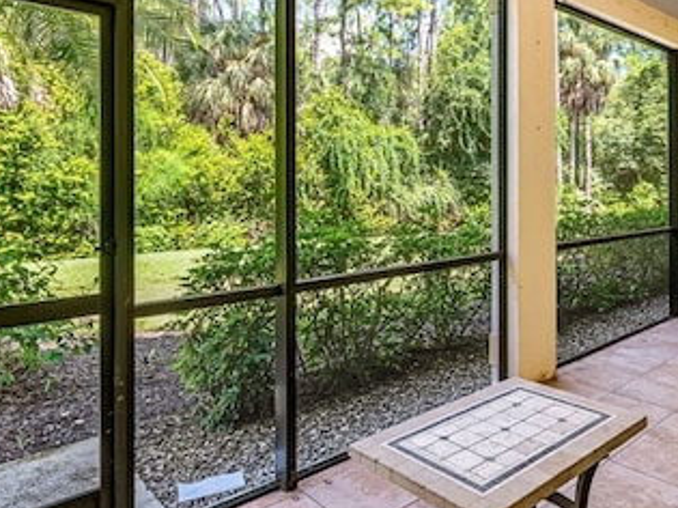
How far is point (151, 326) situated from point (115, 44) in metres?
1.05

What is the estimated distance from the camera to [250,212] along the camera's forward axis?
254cm

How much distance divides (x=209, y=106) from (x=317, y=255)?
833 mm

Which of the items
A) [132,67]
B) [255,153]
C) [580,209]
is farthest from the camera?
[580,209]

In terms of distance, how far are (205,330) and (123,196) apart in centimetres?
68

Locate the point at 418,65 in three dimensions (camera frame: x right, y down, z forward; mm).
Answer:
(453, -1067, 3054)

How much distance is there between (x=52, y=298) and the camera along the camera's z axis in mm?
2124

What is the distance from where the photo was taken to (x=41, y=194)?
2.08 m

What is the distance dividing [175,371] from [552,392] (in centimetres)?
149

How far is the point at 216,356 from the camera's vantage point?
2613 mm

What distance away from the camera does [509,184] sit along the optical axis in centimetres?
335

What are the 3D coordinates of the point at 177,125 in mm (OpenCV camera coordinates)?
(-627, -524, 2323)

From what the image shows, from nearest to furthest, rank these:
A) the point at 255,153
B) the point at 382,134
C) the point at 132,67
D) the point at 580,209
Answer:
1. the point at 132,67
2. the point at 255,153
3. the point at 382,134
4. the point at 580,209

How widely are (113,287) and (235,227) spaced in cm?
54

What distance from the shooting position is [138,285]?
2263 mm

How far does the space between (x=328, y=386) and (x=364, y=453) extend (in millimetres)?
1208

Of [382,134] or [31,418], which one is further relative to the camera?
[382,134]

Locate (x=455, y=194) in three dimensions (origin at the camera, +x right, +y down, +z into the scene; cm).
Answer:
(70, -36, 328)

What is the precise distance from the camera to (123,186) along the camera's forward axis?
2.15 m

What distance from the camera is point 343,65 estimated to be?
109 inches

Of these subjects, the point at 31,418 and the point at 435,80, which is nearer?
the point at 31,418

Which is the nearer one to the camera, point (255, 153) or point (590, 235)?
point (255, 153)

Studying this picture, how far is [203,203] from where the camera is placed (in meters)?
2.44
